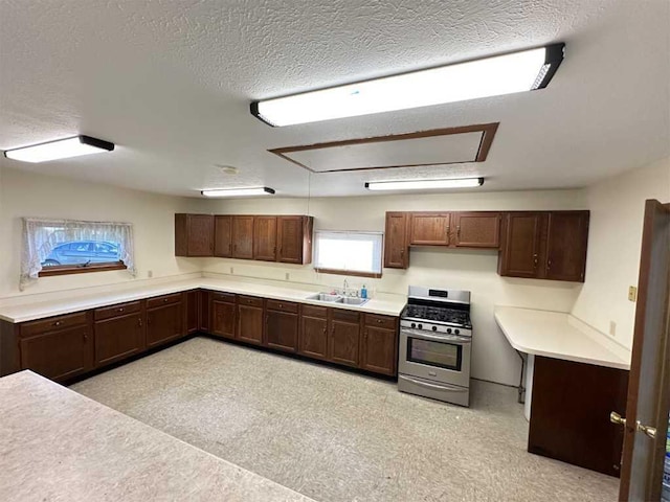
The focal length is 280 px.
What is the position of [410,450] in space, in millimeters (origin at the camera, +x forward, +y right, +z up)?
(2365, 648, -1704)

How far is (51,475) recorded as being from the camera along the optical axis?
1.03 metres

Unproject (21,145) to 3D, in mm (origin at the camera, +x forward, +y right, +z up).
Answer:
(2127, -2409, 808)

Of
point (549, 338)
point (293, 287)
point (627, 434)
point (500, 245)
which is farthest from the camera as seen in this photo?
point (293, 287)

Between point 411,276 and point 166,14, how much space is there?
12.1ft

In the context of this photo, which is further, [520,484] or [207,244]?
[207,244]

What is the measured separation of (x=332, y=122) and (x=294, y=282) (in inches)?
140

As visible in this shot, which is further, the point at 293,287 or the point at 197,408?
the point at 293,287

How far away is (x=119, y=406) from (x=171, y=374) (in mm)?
668

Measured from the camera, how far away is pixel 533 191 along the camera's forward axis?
335cm

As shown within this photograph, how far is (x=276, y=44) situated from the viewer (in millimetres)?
910

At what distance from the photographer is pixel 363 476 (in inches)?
82.3

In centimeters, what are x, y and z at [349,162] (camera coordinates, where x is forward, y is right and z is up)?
(230, 12, 73)

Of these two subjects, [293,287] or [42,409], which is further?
[293,287]

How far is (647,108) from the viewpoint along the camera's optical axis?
49.7 inches

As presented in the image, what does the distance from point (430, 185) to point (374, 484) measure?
2797 millimetres

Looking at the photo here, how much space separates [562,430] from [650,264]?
1.84m

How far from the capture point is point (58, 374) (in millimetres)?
3027

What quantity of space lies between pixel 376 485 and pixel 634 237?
8.91 ft

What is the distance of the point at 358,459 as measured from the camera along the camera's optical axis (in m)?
2.24

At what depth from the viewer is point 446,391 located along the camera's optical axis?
3084 millimetres

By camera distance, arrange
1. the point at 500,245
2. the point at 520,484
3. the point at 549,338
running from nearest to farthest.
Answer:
the point at 520,484, the point at 549,338, the point at 500,245

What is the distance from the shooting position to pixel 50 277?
346 centimetres
